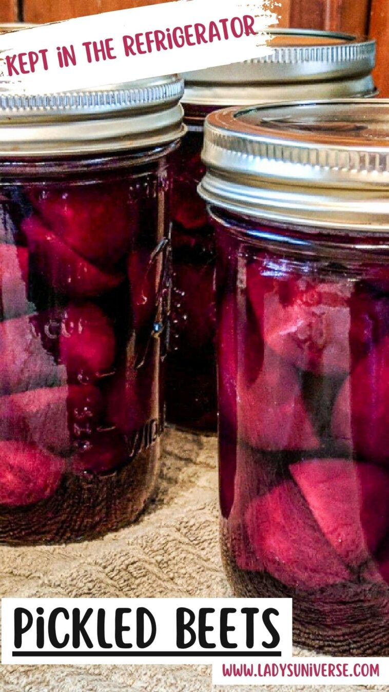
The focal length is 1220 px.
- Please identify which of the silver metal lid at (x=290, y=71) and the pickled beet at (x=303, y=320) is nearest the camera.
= pickled beet
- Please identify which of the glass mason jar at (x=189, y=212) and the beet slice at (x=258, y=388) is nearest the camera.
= beet slice
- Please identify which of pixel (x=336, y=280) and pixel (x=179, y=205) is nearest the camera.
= pixel (x=336, y=280)
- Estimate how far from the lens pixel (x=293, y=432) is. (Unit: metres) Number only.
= 0.308
